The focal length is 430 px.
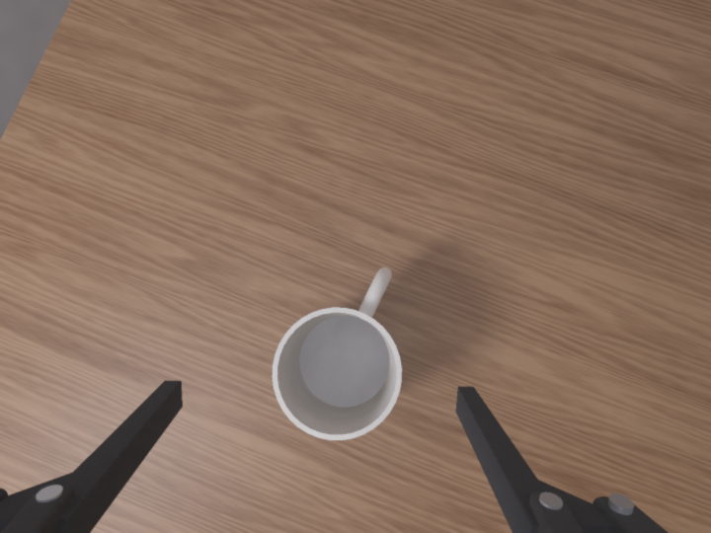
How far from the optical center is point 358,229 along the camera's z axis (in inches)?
14.20

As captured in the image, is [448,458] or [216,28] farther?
[216,28]

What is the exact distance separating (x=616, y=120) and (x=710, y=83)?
8.8 cm

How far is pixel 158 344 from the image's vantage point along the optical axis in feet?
1.156

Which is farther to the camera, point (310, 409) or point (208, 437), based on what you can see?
point (208, 437)

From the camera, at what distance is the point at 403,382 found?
34.3 cm

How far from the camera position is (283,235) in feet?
1.187

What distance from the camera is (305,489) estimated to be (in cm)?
33.4

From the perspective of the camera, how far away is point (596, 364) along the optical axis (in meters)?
0.341

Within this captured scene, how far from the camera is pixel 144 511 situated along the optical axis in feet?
1.100

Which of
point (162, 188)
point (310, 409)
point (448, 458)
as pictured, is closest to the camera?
point (310, 409)

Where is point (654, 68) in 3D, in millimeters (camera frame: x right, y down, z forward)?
(259, -171, 372)

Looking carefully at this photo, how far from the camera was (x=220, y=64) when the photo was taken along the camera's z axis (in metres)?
0.384

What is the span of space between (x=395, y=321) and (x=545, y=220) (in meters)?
0.150

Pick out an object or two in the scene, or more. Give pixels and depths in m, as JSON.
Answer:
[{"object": "mug", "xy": [339, 369], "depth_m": 0.342}]

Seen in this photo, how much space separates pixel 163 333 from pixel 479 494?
281 mm

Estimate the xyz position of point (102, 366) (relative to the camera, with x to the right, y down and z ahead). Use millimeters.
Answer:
(-207, 82, 351)

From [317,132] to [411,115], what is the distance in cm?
8.3
